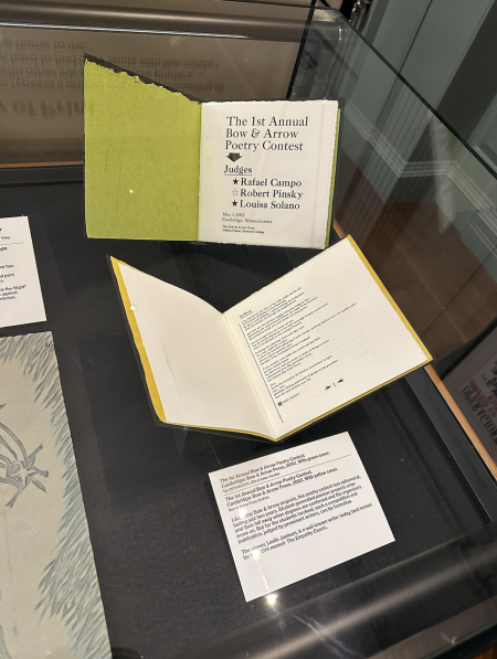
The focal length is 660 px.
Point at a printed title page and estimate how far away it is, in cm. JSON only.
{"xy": [266, 172], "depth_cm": 69.8}
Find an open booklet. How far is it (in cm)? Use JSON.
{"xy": [271, 346], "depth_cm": 64.3}
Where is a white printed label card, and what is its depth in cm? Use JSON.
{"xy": [299, 512], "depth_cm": 57.8}
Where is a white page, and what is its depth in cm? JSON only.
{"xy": [320, 339], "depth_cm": 63.0}
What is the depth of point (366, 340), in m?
0.617
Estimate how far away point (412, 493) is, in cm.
61.5
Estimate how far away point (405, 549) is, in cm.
57.9
